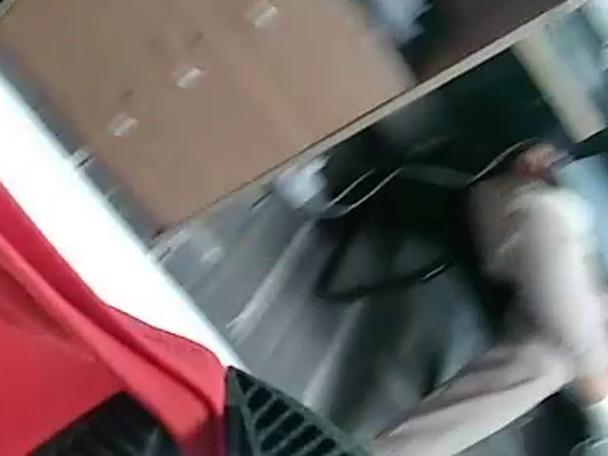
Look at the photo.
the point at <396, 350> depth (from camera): 1.96 m.
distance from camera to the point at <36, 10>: 1.35 m.
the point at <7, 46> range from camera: 1.42 m.
